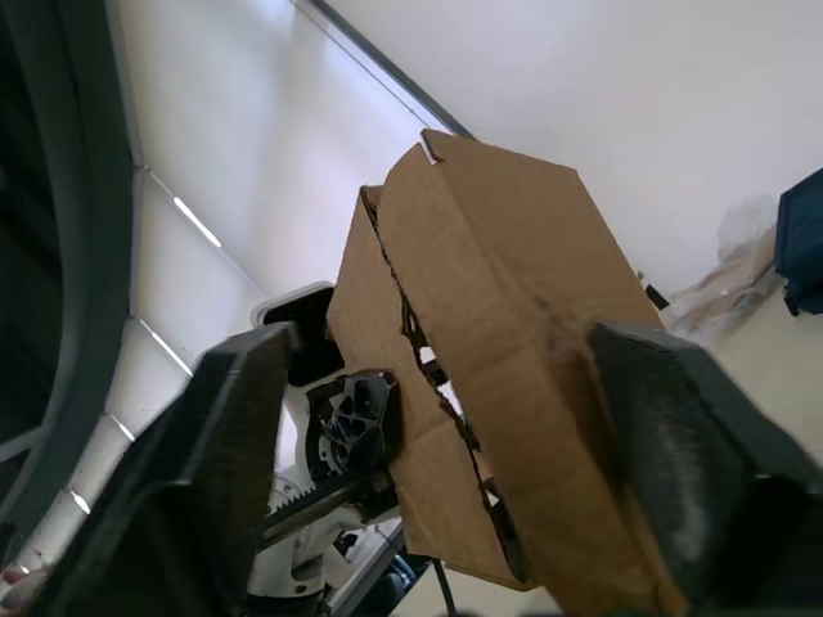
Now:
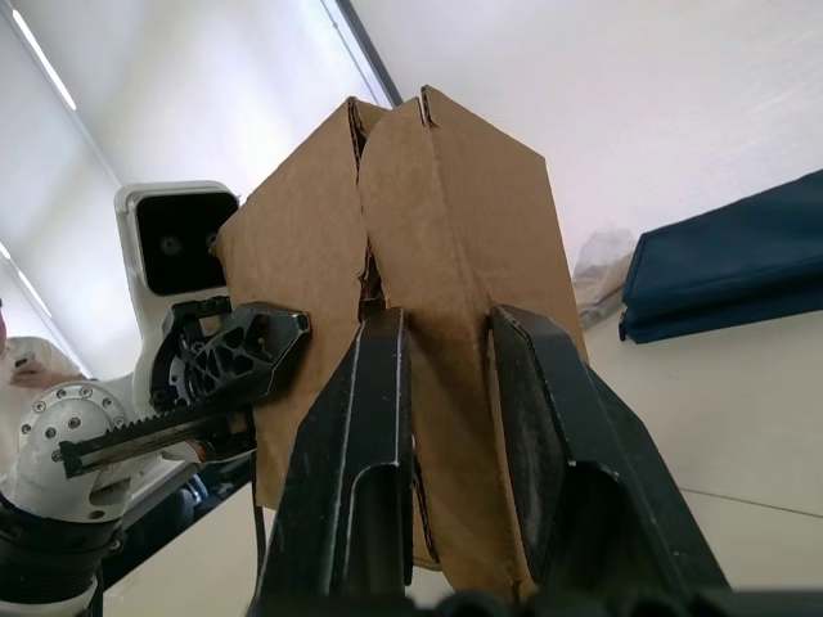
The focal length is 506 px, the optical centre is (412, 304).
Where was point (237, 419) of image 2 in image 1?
[378, 478]
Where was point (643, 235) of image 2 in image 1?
[784, 196]
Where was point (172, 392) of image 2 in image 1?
[325, 466]
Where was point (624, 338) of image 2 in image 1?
[797, 313]
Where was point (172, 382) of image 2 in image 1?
[323, 457]
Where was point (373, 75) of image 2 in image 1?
hidden
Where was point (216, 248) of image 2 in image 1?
[330, 334]
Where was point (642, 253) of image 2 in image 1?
[787, 215]
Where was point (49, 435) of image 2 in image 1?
hidden
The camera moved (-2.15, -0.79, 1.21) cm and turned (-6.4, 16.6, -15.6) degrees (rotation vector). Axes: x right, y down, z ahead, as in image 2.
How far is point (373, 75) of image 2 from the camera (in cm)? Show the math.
Same point in image 1: hidden, so can't triangulate
Estimated depth: about 98.3 cm
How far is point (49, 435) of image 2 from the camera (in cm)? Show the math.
Same point in image 1: hidden, so can't triangulate
Estimated depth: about 23.9 cm
